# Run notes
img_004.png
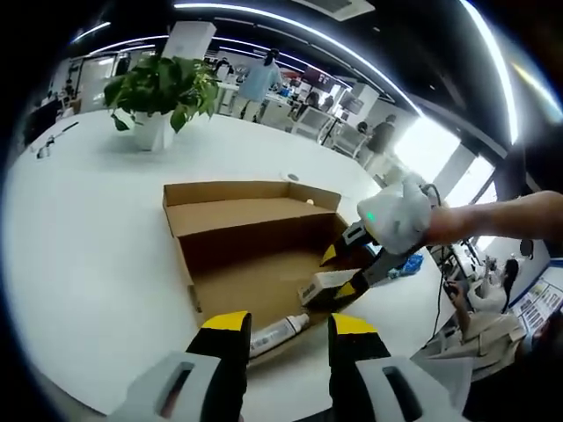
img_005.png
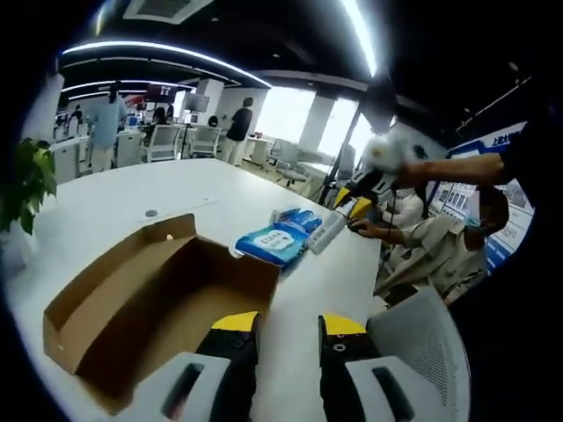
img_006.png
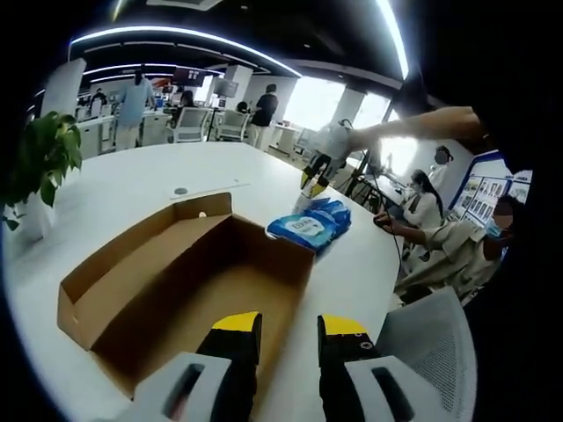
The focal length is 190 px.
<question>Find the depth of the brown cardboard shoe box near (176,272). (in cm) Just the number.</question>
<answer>19.4</answer>
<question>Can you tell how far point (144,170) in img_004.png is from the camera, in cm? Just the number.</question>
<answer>33.2</answer>
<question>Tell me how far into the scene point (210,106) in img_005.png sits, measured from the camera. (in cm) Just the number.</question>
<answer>412.4</answer>
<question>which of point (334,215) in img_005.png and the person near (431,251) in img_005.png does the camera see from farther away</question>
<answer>person near (431,251) in img_005.png</answer>
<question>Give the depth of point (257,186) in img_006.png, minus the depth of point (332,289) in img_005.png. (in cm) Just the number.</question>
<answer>22.7</answer>
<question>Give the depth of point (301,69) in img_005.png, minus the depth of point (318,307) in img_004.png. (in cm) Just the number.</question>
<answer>270.1</answer>
